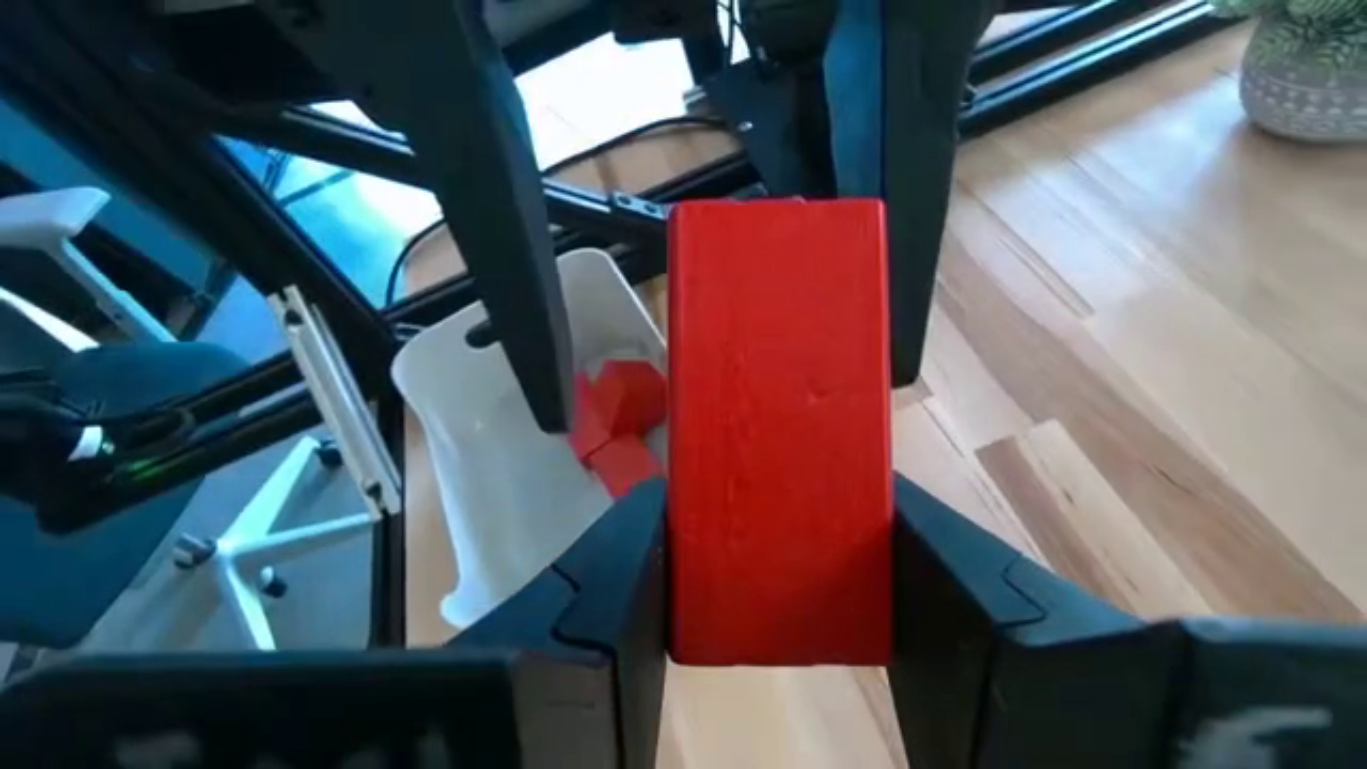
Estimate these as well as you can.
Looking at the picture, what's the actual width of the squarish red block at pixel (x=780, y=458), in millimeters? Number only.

28

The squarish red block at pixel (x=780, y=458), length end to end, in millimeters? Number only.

60

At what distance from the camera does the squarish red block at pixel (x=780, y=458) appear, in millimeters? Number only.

89

